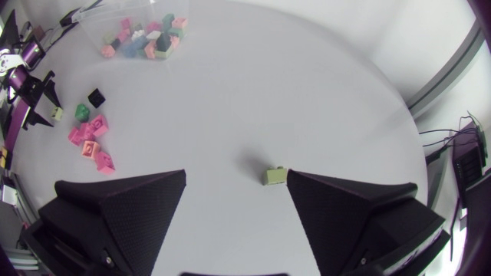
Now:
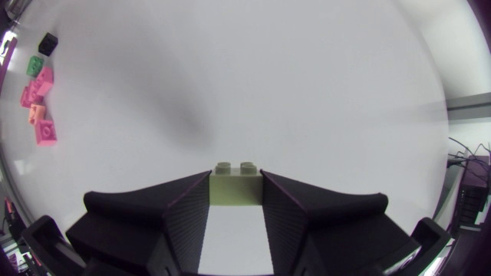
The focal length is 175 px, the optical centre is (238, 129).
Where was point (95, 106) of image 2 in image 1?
[158, 145]
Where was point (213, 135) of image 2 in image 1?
[241, 154]
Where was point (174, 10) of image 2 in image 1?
[205, 88]
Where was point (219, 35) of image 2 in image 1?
[235, 102]
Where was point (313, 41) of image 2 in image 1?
[285, 98]
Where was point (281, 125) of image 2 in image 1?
[276, 145]
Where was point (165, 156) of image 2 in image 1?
[214, 169]
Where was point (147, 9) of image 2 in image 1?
[186, 86]
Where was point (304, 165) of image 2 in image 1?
[294, 164]
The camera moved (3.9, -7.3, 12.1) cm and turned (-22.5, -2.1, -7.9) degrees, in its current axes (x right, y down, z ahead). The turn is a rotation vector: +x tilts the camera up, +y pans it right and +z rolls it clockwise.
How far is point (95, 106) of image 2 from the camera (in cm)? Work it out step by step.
Match in image 1: (158, 145)
Lens distortion: too large to triangulate
Depth by eye ≈ 14.5 cm
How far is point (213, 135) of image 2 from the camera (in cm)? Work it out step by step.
Match in image 1: (241, 154)
Lens distortion: small
Without the rotation = (241, 154) rotated by (22.5, 2.1, 7.9) degrees = (249, 85)
Shift in y = 85 - 135 = -50 px
Pixels from centre = 85 - 129 = -44 px
Depth = (focal length · move down - pixels from centre · move ahead) / shift = (175 · (-7.3) - (-44) · 12.1) / (-50) = (-1277.5 - (-532.4)) / (-50) = -745.1 / (-50) = 14.9 cm
